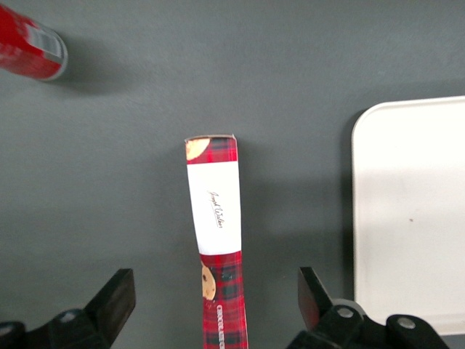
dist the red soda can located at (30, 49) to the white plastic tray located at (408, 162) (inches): 14.7
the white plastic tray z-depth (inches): 11.8
